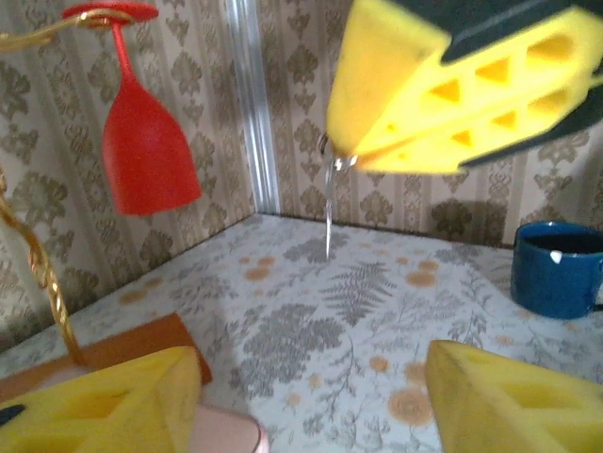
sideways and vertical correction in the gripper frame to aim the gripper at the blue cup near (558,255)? right: 25 centimeters and down: 11 centimeters
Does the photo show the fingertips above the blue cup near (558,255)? no
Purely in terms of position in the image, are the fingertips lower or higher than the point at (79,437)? higher
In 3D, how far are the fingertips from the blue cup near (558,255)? 38 centimeters
